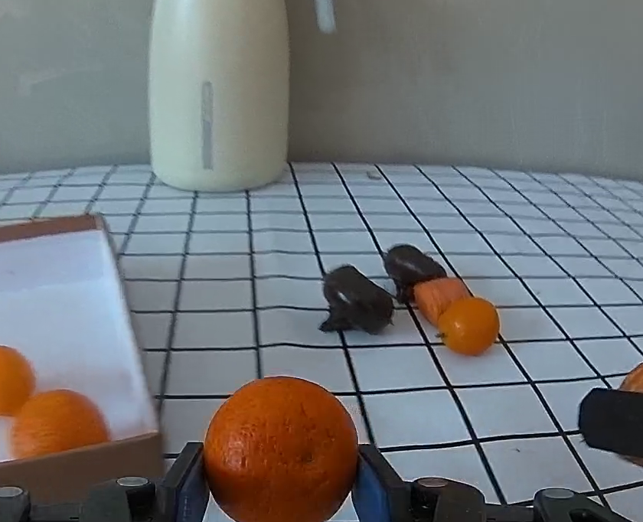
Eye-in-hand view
The camera sees the orange chunk located at (440, 295) at a depth of 32 cm.
Seen from the camera, the bench located at (628, 266) lies at a depth of 43 cm.
The real-world distance between the bench located at (628, 266) and the orange chunk located at (440, 295) is approximately 22 cm.
The round mandarin located at (281, 454) lies at roughly 12 cm from the camera.
The estimated depth of the spot at pixel (562, 96) from the camera is 64 cm.
The distance from the camera to the spot at pixel (35, 53) comes out to 54 cm.
